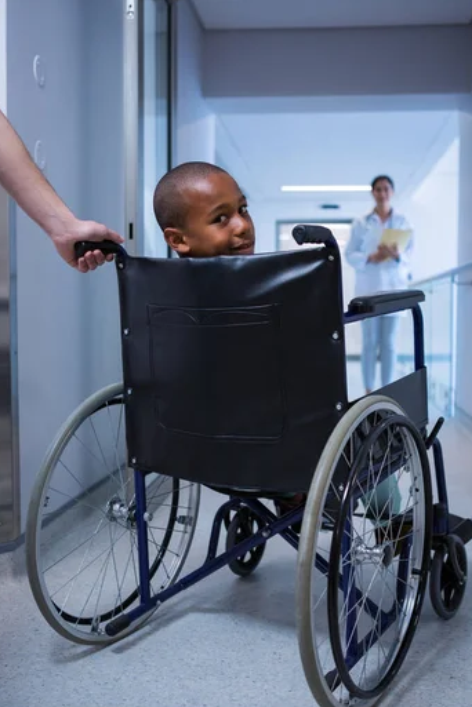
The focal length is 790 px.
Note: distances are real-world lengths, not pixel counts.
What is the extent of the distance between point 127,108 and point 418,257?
9.25 metres

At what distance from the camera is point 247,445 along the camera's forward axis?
121cm

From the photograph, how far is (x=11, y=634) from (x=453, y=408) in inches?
149

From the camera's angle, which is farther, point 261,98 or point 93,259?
point 261,98

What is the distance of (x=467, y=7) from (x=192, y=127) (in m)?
1.53

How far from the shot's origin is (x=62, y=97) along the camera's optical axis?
6.90 ft

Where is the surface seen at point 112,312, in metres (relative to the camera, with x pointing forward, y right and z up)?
(2.60, -0.40, 0.14)

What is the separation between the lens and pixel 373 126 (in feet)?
22.5

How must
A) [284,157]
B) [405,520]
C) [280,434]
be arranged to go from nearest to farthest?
[280,434]
[405,520]
[284,157]

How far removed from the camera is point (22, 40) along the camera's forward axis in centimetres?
180

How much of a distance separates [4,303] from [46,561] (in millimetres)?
626

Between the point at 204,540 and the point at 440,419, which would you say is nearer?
the point at 440,419

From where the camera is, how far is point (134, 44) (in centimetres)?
211

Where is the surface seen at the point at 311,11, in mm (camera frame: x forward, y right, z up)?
(4110, 389, 1769)

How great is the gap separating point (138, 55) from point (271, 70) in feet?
8.15

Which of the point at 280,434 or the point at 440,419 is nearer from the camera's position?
the point at 280,434

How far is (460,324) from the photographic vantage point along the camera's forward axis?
477 cm

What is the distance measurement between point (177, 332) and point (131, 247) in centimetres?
95

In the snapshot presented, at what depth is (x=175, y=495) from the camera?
169cm

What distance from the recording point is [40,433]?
198 cm

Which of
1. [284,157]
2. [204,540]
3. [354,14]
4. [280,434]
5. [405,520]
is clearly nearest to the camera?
[280,434]

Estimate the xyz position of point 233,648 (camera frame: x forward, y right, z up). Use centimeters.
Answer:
(141, 0, -53)

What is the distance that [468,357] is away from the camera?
450cm
